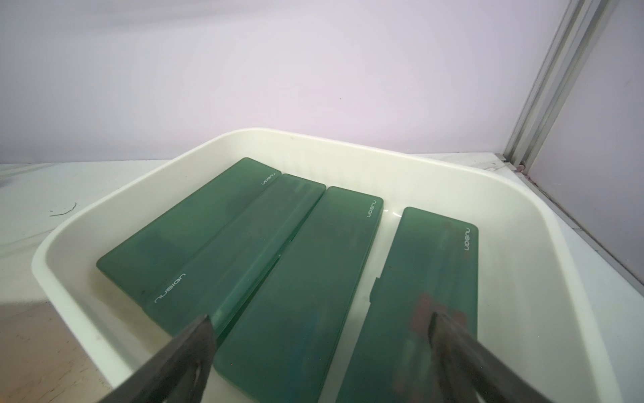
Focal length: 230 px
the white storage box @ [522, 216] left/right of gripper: Right.
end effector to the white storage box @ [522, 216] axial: 0.094 m.
